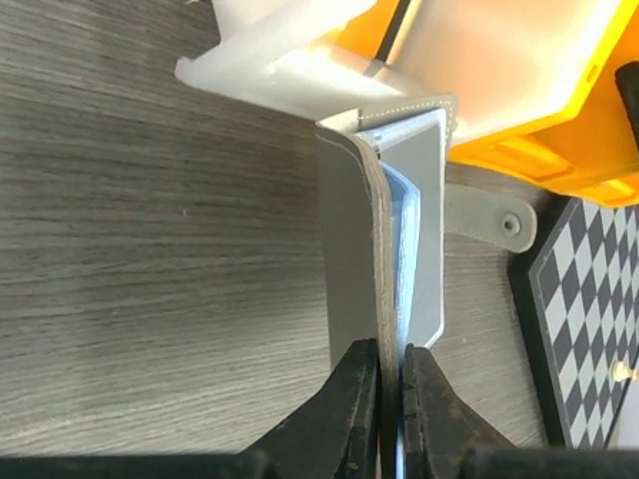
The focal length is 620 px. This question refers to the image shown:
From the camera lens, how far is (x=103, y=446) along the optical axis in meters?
0.210

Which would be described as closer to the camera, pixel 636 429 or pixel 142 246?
pixel 142 246

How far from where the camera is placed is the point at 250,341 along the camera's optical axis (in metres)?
0.256

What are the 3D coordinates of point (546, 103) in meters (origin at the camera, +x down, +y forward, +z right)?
(-0.049, 0.216, 0.082)

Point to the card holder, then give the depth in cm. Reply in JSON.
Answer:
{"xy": [363, 248], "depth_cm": 13.1}

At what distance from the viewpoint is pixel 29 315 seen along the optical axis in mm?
191

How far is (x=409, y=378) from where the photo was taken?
0.369 ft

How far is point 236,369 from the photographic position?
25.1cm

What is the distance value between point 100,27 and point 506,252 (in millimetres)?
317

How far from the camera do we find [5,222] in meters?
0.185

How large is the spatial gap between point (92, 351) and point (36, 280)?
1.14 inches

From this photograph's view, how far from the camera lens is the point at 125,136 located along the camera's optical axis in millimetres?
211

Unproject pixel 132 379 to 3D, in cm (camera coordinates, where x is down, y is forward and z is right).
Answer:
(4.8, 21.7, -6.3)

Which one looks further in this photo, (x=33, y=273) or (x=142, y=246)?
(x=142, y=246)

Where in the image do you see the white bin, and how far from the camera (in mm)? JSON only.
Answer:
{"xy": [278, 19], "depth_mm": 161}

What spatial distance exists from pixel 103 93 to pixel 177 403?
0.360 ft

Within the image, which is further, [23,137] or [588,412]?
[588,412]

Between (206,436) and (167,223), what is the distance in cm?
8.4

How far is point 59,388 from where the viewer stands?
0.198 meters
